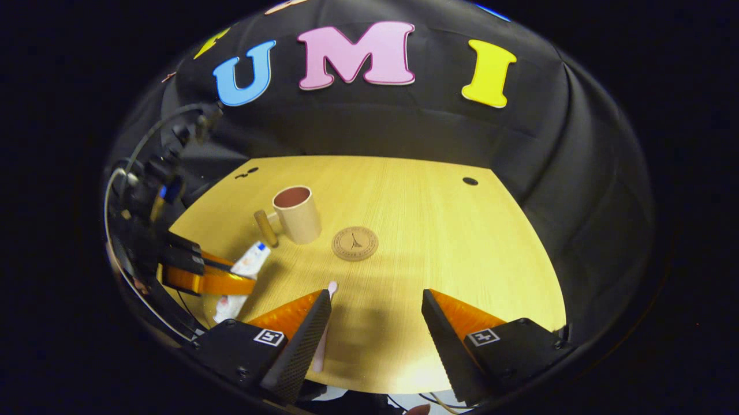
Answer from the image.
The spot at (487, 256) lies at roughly 29cm from the camera.
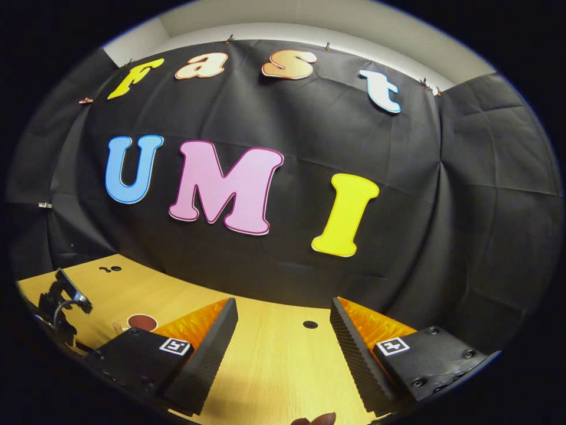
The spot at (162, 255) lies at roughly 64cm from the camera.
